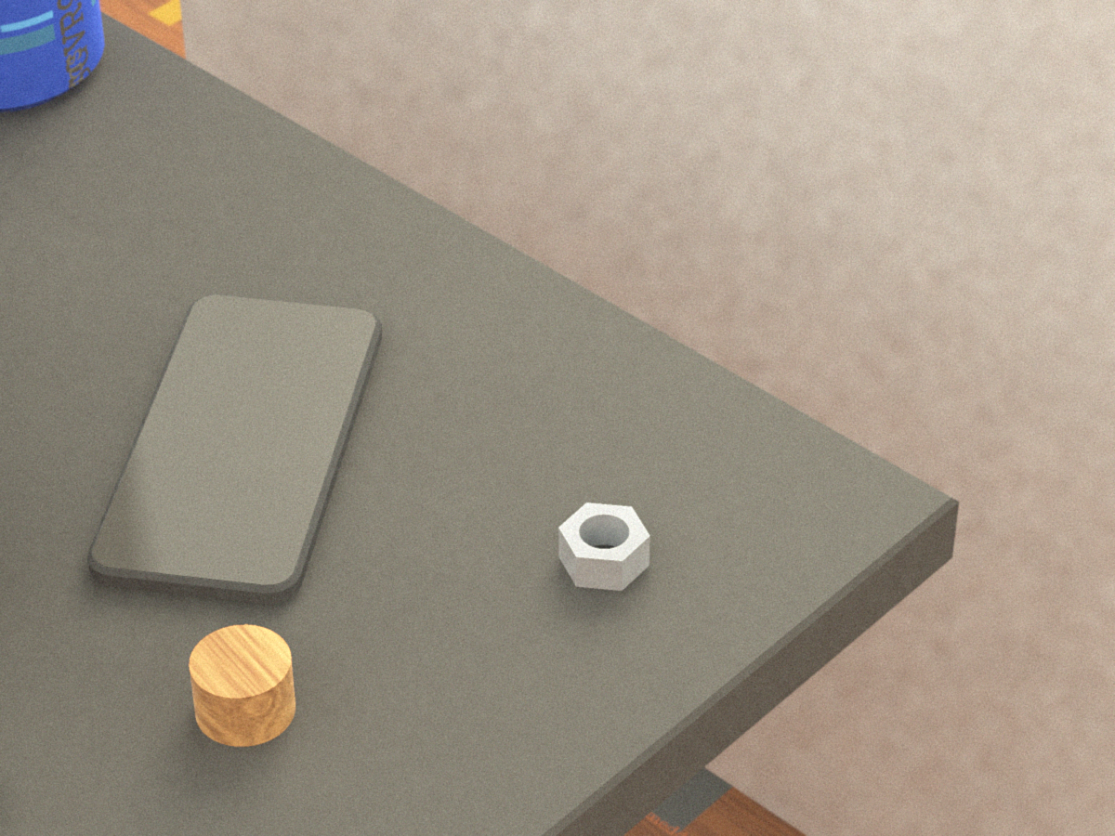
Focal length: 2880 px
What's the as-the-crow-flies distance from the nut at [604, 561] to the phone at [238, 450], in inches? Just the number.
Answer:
5.3
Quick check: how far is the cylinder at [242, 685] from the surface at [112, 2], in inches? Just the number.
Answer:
60.6
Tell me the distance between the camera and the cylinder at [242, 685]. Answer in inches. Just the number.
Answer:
34.1
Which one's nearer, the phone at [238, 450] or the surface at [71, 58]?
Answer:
phone at [238, 450]
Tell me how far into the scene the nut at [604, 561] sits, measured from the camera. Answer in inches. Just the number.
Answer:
36.2
